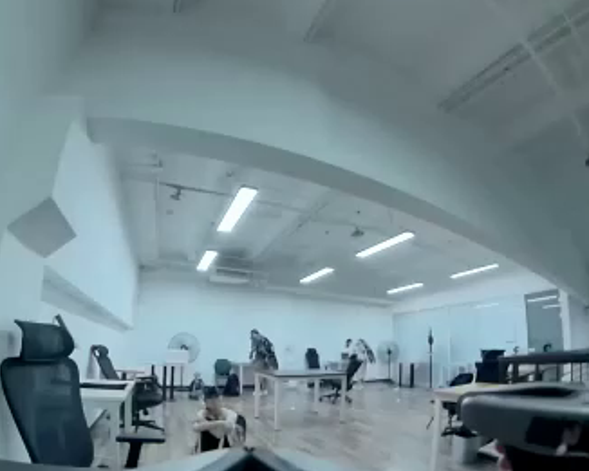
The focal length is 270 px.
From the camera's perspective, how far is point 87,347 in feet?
7.37

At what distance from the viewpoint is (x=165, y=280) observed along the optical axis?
192.63 inches

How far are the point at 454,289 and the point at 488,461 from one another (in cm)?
426.7

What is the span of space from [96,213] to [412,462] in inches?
148.52

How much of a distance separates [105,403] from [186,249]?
14.294 ft

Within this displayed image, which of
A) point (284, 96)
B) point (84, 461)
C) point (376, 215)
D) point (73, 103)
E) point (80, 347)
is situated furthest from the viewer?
point (376, 215)

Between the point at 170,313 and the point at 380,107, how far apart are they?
4.64 metres

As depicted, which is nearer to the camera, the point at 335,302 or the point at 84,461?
the point at 84,461

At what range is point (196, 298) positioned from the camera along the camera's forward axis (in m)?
5.01

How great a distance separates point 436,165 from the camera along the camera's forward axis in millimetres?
2389

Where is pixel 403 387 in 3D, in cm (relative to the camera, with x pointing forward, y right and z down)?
(522.4, 251.8, 315.4)

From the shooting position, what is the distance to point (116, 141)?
131.6 cm

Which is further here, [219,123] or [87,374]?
[87,374]

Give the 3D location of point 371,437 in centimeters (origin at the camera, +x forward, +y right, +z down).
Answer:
(269.4, 103.8, 237.2)

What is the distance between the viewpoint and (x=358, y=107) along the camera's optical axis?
208.6cm

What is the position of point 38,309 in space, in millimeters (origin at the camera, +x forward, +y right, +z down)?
(926, -1207, 276)

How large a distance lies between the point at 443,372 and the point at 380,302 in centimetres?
202.3

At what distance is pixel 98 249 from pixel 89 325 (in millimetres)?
1003

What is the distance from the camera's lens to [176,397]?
4.16m

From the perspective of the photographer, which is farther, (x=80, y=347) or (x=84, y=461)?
(x=80, y=347)

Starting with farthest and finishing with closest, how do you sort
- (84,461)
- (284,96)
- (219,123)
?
1. (284,96)
2. (219,123)
3. (84,461)

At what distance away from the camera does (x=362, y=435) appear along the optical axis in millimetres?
2768

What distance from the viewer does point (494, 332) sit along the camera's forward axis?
476.1 cm
